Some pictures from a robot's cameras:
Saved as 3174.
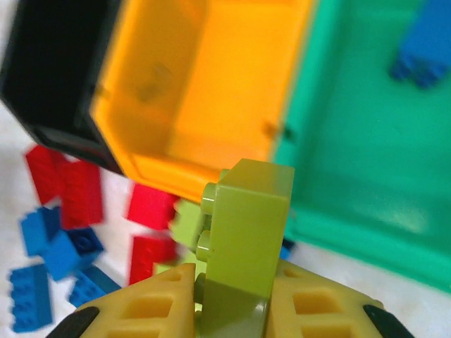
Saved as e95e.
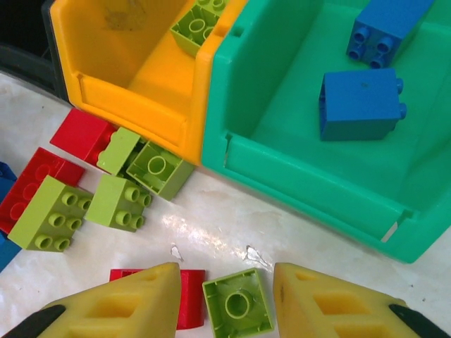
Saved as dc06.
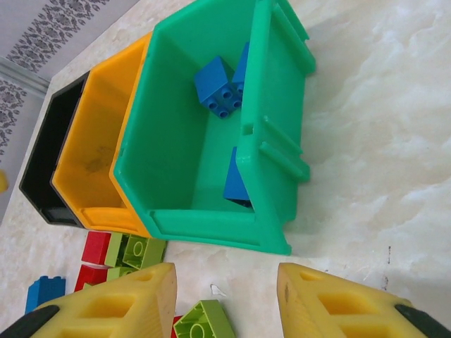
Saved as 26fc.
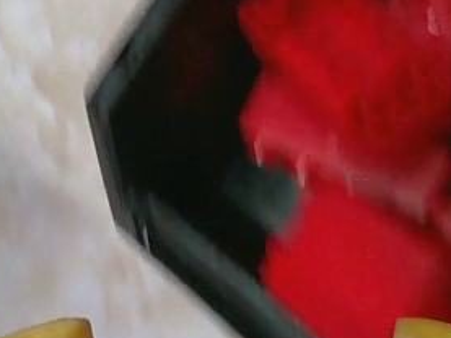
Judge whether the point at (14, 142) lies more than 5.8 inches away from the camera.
yes

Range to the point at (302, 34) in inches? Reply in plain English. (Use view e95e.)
It's 7.9 inches away.

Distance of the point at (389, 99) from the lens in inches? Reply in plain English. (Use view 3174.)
Approximately 7.4 inches.

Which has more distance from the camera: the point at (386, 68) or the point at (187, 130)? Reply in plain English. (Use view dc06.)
It would be the point at (187, 130).

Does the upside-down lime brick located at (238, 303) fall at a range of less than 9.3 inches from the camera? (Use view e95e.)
yes

